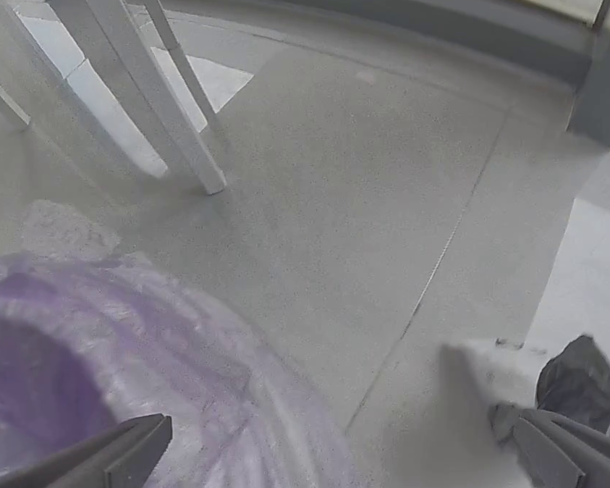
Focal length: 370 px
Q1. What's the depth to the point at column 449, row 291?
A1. 355 millimetres

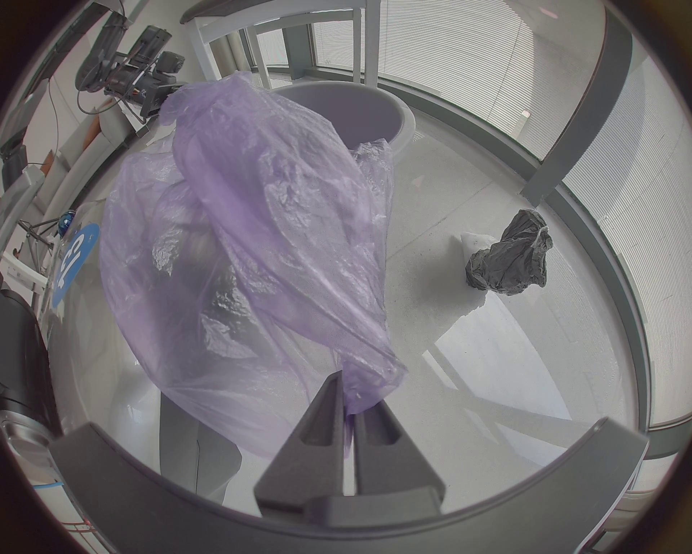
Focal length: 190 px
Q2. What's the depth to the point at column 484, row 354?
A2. 258 millimetres

